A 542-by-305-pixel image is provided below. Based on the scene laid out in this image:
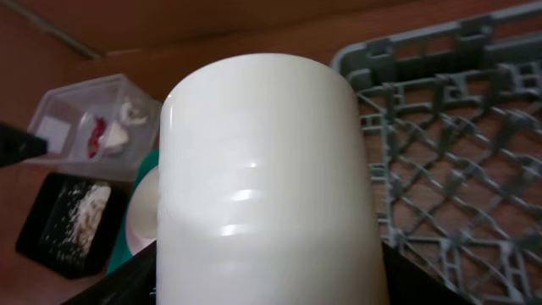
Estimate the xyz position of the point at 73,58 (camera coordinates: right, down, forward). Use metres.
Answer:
(-0.640, -0.305, 0.892)

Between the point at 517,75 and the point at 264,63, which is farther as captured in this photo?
the point at 517,75

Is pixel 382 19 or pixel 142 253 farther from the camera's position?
pixel 382 19

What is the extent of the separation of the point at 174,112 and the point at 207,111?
1.6cm

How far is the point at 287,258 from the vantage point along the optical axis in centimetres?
6.4

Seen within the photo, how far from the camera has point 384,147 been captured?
368 mm

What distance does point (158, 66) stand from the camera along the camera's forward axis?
0.691 metres

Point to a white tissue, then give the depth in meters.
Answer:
(128, 112), 0.537 meters

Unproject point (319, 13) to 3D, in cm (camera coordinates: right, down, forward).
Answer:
(9.4, -25.3, 50.5)

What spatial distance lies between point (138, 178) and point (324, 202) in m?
0.560

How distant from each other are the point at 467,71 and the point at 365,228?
373 mm

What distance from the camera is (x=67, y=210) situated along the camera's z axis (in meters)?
0.641

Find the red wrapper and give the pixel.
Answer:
(101, 131)

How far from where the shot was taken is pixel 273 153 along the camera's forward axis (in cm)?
7.0

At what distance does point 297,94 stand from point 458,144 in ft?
1.118

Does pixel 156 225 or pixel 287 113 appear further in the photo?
pixel 156 225

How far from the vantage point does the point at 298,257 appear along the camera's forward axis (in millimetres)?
64

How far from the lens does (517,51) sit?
0.304m

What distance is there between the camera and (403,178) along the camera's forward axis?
34.5 cm
